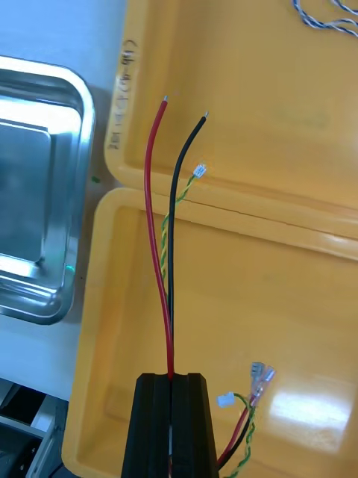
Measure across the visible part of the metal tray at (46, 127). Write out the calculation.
Real size: about 25.3 cm
Edges: (47, 64), (47, 323)
Size in the image = 323 - 64 = 259 px
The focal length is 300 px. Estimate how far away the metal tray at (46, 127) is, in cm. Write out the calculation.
Depth = focal length * real size / size in the image = 300 * 25.3 / 259 = 29.3 cm
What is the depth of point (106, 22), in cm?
27.0
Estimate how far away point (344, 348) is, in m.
0.296
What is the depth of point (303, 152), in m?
0.264
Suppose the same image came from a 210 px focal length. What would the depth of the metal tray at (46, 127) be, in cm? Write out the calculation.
Depth = focal length * real size / size in the image = 210 * 25.3 / 259 = 20.5 cm
